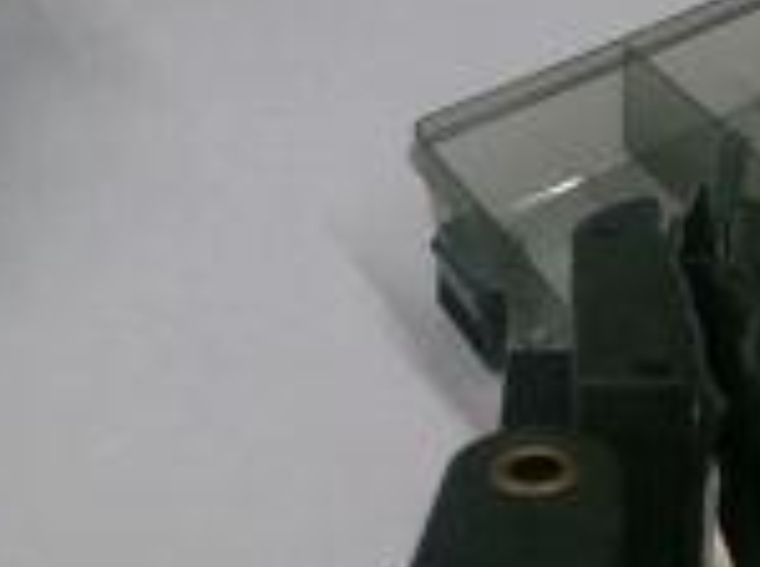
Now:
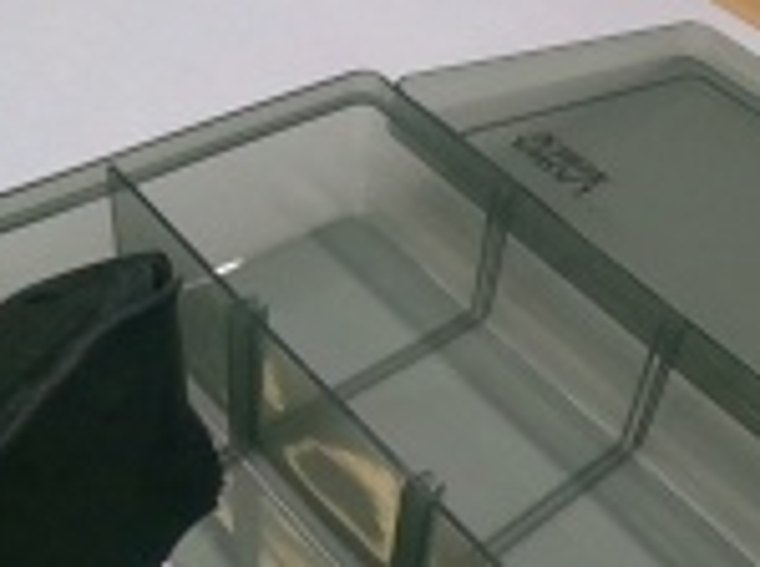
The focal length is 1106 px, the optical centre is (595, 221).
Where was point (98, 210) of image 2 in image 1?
[616, 76]
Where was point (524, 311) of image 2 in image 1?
out of view
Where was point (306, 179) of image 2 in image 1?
[754, 57]
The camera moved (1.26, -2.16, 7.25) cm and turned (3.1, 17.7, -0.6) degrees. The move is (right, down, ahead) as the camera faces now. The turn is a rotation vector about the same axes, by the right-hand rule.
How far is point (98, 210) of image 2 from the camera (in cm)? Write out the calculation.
Same point in image 1: (616, 76)
Lens distortion: small
With the camera's turn undone = (616, 76) rotated by (-3.1, -17.7, 0.6) degrees = (267, 130)
Disparity in x = 267 - 98 = 169 px
Pixels from centre = 267 - 595 = -328 px
Depth = (focal length * move right - pixels from centre * move ahead) / disparity = (1106 * 1.26 - (-328) * 7.25) / 169 = (1393.56 - (-2378)) / 169 = 3771.56 / 169 = 22.3 cm
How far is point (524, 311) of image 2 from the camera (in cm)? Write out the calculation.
Same point in image 1: out of view, so can't triangulate
Depth by eye: about 25.0 cm
